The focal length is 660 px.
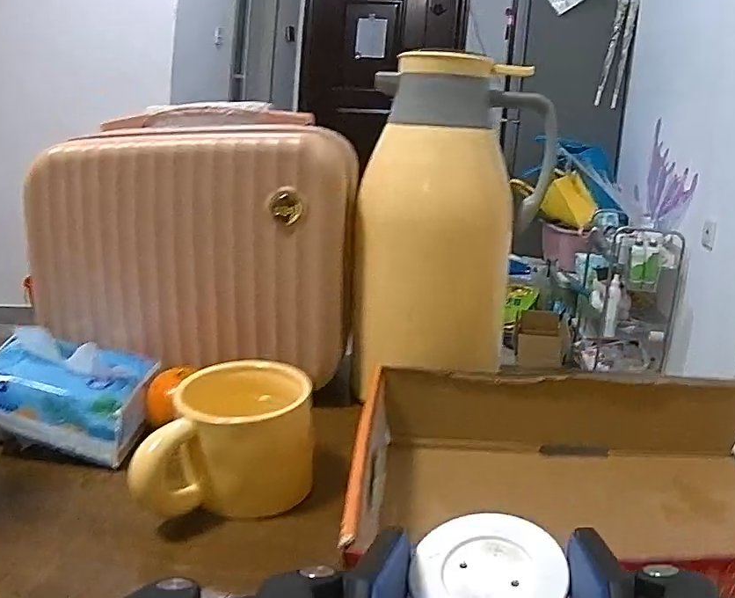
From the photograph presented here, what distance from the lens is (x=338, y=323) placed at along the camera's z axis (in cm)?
56.8

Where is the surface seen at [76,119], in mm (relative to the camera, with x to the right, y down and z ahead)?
(-1314, -817, 2662)

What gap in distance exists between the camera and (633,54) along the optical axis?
106.66 inches

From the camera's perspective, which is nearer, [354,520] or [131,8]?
[354,520]

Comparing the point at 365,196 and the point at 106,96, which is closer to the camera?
the point at 365,196

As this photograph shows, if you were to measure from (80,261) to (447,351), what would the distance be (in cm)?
33.8

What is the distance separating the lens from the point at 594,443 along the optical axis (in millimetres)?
499

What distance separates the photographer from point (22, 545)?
37.8 centimetres

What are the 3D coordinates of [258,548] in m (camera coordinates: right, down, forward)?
(-0.073, 0.153, 0.390)

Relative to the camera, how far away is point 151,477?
0.38m

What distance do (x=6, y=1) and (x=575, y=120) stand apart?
9.098 ft

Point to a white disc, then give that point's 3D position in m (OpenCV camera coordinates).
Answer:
(488, 581), at (0.024, 0.060, 0.129)

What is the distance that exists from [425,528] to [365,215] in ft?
0.86

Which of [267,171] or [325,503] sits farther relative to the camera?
[267,171]

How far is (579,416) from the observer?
1.623 feet

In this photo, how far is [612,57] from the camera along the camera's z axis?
9.131 feet

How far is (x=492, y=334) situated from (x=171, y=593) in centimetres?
51.1

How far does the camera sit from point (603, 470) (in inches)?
18.79
